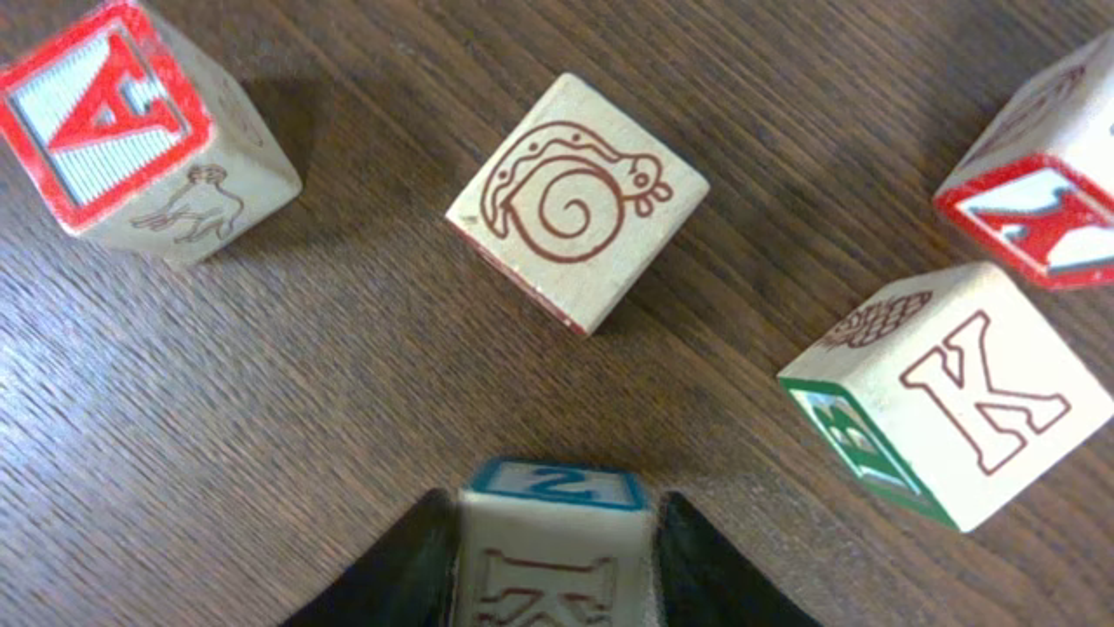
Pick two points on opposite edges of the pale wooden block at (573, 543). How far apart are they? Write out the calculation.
Real size ≈ 2.9 cm
Edges: (462, 543), (650, 543)
Apparent size = 650 - 462 = 188 px
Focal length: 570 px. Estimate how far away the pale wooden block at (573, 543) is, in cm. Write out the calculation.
Depth = focal length * real size / apparent size = 570 * 2.9 / 188 = 8.8 cm
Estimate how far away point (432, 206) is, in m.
0.12
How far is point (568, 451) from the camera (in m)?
0.12
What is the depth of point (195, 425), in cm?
12.0
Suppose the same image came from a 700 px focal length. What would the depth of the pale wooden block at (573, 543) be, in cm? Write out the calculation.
Depth = focal length * real size / apparent size = 700 * 2.9 / 188 = 10.8 cm
